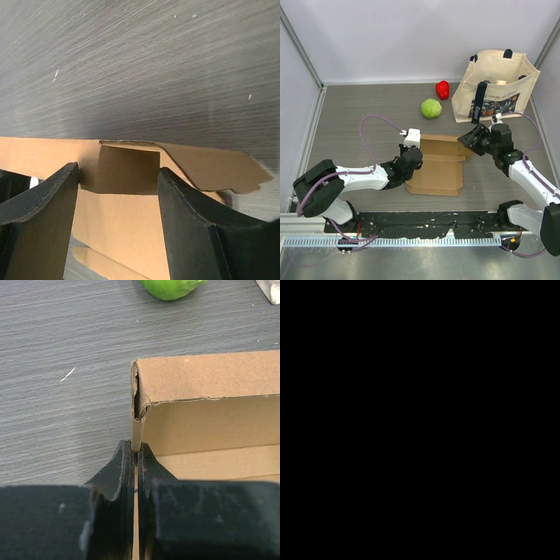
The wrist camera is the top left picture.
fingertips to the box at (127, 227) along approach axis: 38 millimetres
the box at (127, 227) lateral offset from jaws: right by 10 millimetres
